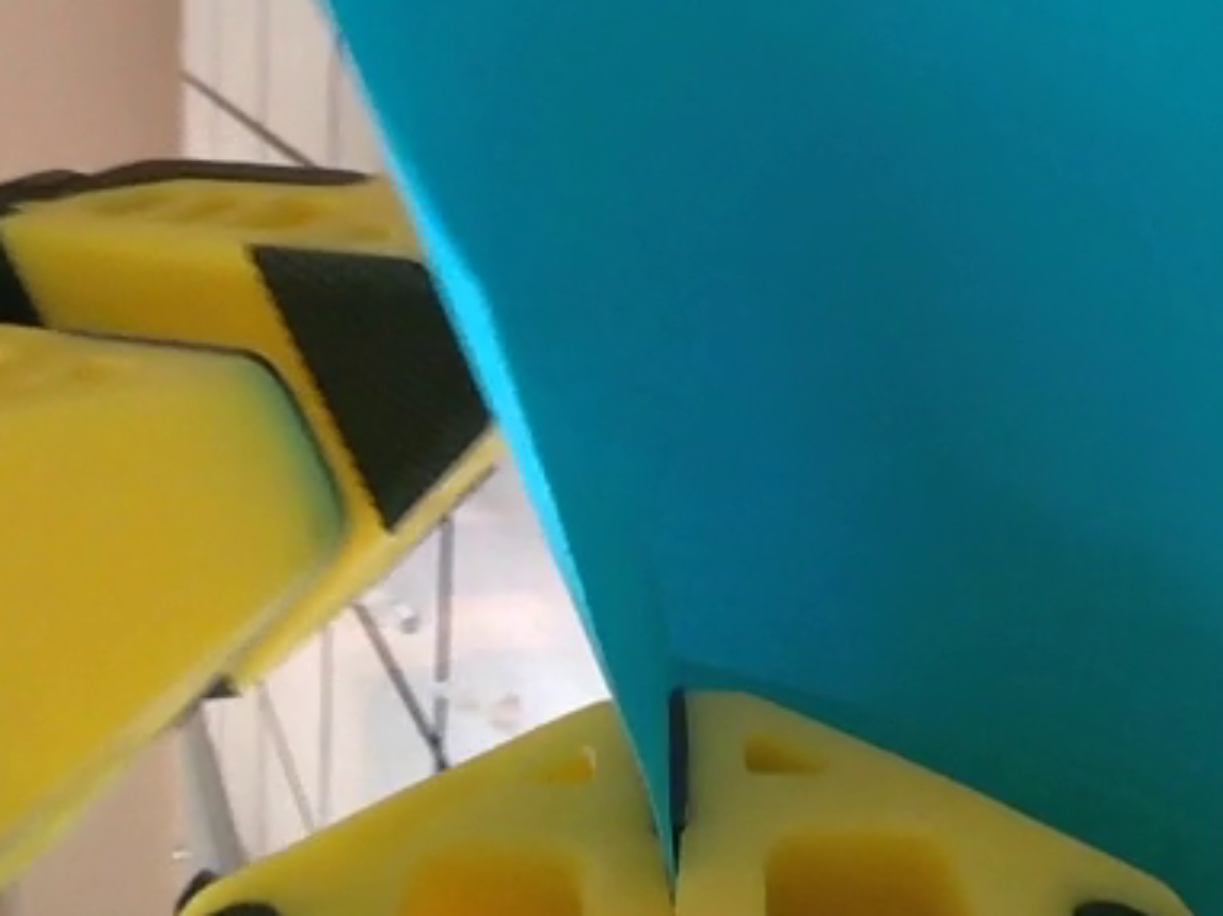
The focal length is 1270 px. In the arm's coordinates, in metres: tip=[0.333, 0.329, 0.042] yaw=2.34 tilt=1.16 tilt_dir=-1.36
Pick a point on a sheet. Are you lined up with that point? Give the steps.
Sheet: at (904, 97)
Spot straight below the gripper: (1002, 708)
Error right in the image: about 0.012 m, after correcting for the viewing angle (in raw pixels, the point is left of the landing spot)
Error up in the image: about 0.048 m
Image right, in the arm's axes = (cos(yaw), sin(yaw)) = (cos(2.34), sin(2.34)) = (-0.696, 0.718)
Image up, in the arm's axes = (-sin(yaw), cos(yaw)) = (-0.718, -0.696)
Move = error right * image right + error up * image up = 0.012 * (-0.696, 0.718) + 0.048 * (-0.718, -0.696) = (-0.043, -0.025) m
New position = tip + move = (0.333, 0.329) + (-0.043, -0.025) = (0.290, 0.304) m
Length of the move = sqrt((-0.043)^2 + (-0.025)^2) = 0.050 m
Lined up (within 0.02 m)? 0.050 >= 0.02, so no
